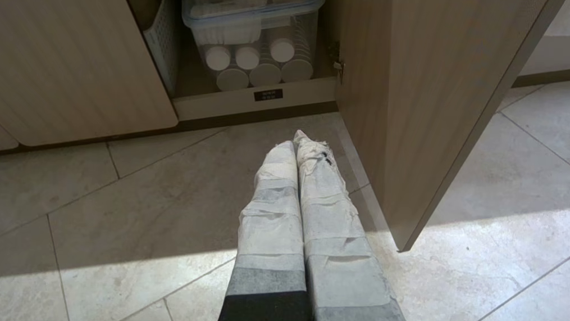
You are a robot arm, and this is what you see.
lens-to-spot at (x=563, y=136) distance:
35.6 inches.
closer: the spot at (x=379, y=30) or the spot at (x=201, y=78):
The spot at (x=379, y=30).
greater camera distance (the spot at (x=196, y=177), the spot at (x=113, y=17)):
The spot at (x=196, y=177).
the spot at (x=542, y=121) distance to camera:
36.8 inches.
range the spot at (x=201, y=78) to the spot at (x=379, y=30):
20.4 inches.
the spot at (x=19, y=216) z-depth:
33.3 inches.
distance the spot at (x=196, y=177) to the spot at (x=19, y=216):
17.7 inches.
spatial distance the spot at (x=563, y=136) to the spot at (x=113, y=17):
41.3 inches.
